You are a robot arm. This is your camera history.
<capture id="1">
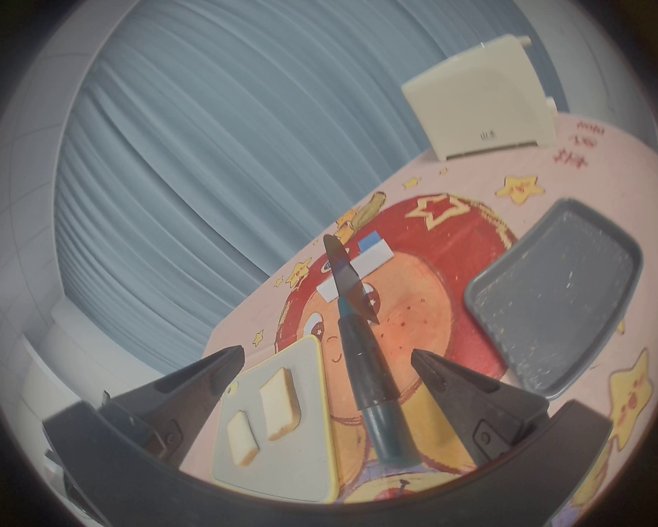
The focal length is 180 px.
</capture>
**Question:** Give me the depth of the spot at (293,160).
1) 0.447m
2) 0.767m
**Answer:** 2) 0.767m

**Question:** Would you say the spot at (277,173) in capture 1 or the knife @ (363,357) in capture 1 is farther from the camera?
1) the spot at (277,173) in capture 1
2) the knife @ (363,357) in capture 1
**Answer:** 1) the spot at (277,173) in capture 1

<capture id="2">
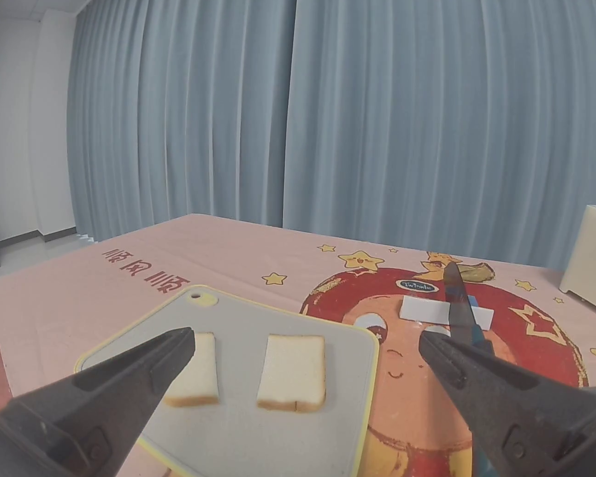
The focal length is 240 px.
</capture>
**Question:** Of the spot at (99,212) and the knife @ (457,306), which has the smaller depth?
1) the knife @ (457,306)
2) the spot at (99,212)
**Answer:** 1) the knife @ (457,306)

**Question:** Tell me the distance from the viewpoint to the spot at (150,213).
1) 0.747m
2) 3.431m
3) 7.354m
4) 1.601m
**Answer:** 4) 1.601m

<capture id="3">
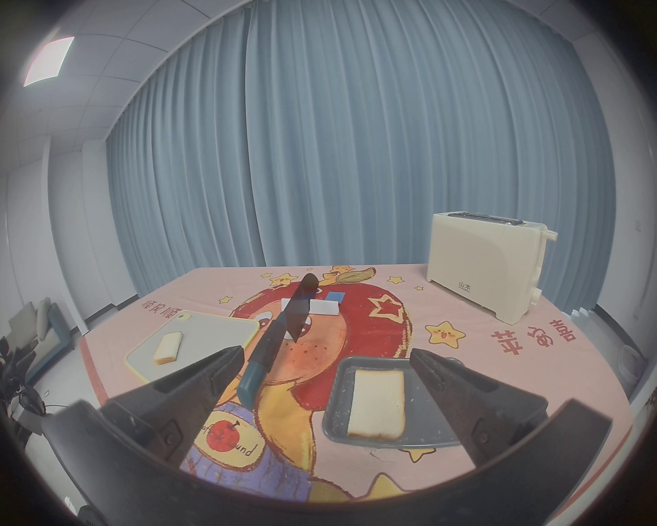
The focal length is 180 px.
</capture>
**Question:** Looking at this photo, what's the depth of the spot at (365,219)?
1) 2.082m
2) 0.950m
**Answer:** 2) 0.950m

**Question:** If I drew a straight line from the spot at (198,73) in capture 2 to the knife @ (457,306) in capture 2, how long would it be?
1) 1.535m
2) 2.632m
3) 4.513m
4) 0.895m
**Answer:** 1) 1.535m

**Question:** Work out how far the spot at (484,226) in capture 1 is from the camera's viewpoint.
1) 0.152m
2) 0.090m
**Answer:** 1) 0.152m

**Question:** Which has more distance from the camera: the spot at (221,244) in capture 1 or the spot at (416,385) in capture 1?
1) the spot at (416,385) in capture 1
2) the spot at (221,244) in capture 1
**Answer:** 2) the spot at (221,244) in capture 1

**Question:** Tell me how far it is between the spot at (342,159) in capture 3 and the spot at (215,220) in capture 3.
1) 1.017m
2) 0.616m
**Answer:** 1) 1.017m

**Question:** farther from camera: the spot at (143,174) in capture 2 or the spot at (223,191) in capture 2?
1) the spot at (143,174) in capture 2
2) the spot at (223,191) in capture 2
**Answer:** 1) the spot at (143,174) in capture 2

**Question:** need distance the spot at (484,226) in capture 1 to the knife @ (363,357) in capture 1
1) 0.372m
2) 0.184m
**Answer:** 2) 0.184m

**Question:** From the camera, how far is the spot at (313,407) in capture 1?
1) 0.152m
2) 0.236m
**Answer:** 1) 0.152m

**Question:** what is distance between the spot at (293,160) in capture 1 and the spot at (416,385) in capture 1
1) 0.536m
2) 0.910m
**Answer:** 2) 0.910m

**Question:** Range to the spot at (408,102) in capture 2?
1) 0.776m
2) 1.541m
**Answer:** 1) 0.776m

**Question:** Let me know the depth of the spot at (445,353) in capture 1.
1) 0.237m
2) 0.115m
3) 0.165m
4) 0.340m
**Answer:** 2) 0.115m

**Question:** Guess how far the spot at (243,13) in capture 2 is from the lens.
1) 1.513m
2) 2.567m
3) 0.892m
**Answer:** 3) 0.892m

